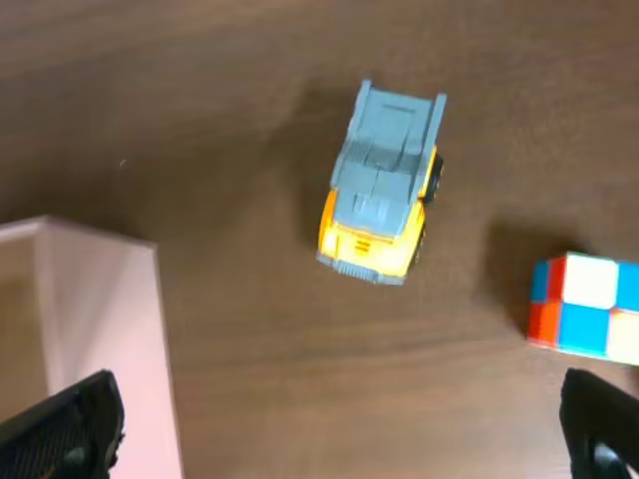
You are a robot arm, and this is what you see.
Q1. Where along the depth axis is the surface at <543, 413>, counting from the camera? Give it in cm. Format: JSON
A1. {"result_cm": 26}

Q2. If I'm looking through this camera, how far away is the surface at <217, 137>? Give it in cm. Format: JSON
A2. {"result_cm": 32}

Q3. What's the camera depth reading for the surface at <169, 128>? Give it in cm. Format: JSON
A3. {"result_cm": 33}

Q4. The surface at <32, 204> — depth? Give it in cm. Format: JSON
A4. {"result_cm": 34}

Q5. Please tell me the depth of the surface at <160, 402> as seen from the camera. Give it in cm. Format: JSON
A5. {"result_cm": 28}

Q6. Is the surface at <526, 398> or the surface at <561, 306> the nearer one? Format: JSON
A6. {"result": "surface at <561, 306>"}

